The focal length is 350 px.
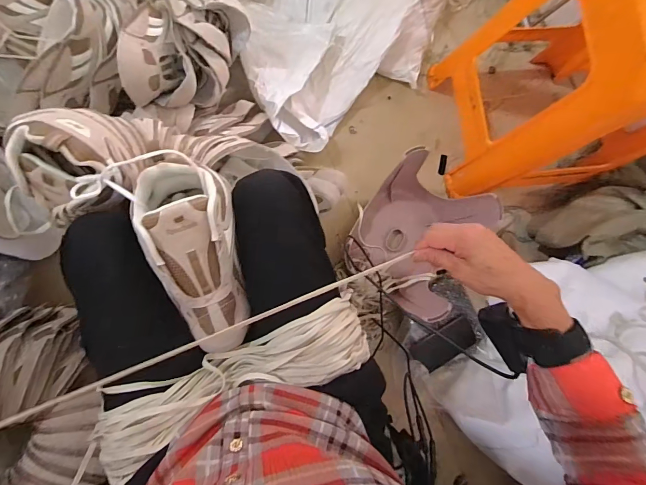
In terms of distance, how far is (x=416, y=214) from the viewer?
0.904 meters

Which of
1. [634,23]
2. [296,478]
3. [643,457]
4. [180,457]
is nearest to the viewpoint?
[296,478]

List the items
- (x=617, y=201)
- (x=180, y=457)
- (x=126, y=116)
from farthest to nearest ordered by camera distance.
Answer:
(x=617, y=201), (x=126, y=116), (x=180, y=457)

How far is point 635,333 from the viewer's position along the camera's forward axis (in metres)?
0.801

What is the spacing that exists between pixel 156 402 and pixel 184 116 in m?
0.527

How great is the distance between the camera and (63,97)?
2.092ft

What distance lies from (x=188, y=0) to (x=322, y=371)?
0.779m

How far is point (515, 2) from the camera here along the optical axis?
0.675m

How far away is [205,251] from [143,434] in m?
0.224

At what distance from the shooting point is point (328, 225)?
0.898 meters

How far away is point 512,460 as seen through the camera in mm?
759

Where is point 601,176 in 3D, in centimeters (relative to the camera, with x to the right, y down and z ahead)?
(68.8, -16.4, 90.7)

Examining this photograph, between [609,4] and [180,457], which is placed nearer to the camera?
[180,457]

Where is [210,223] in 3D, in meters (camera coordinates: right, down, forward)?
(-0.133, -0.022, 0.401)

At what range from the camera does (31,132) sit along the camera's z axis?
14.86 inches

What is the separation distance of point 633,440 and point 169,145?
0.664 meters

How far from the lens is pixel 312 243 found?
534 millimetres

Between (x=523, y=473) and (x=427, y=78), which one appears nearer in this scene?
(x=523, y=473)

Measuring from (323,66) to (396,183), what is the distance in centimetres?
35.7

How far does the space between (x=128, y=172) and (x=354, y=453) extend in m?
0.443

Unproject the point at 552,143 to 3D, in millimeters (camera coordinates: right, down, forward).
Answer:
(431, -187, 683)

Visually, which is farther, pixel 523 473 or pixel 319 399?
pixel 523 473

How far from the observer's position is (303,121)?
2.784 ft
